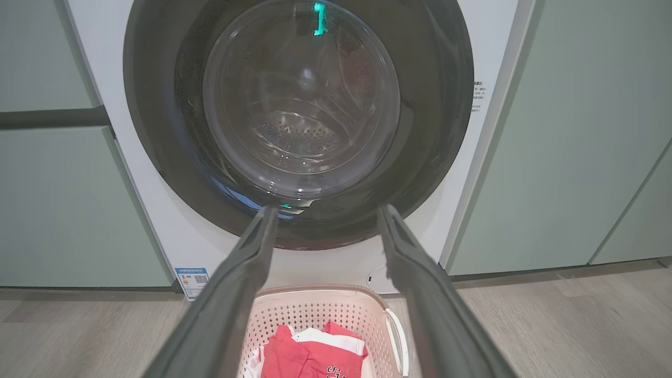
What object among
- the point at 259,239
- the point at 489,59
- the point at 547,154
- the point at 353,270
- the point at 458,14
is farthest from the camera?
the point at 353,270

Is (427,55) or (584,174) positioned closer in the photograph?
(427,55)

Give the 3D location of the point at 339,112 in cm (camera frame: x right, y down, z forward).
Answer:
(0.8, -11.4, 42.6)

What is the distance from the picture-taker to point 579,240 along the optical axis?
61.6cm

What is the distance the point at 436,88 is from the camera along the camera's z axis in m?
0.36

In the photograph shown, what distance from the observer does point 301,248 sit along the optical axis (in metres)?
0.49

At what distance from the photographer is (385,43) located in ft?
1.12

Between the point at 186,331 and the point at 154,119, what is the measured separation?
15.88 inches

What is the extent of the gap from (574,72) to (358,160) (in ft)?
1.23

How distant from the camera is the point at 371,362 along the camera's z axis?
0.52m

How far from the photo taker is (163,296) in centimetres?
68.1

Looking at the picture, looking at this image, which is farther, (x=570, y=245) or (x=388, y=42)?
(x=570, y=245)

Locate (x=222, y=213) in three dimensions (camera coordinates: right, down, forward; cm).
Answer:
(-19.6, 5.7, 45.3)

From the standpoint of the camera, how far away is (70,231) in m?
0.50

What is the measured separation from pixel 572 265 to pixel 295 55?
2.824 feet

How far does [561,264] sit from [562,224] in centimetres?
16.5

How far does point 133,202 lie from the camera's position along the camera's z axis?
47.1 cm

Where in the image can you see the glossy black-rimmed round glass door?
(298, 105)
